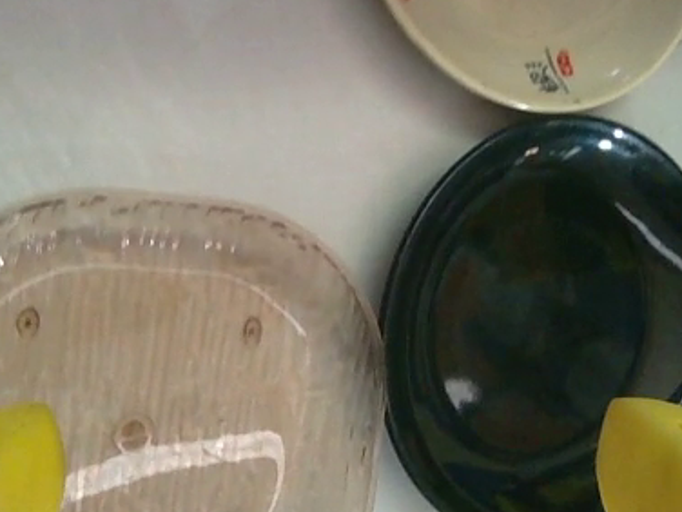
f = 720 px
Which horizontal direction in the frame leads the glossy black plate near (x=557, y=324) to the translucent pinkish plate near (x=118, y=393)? Left
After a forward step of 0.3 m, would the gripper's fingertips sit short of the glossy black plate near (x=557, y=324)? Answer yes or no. No
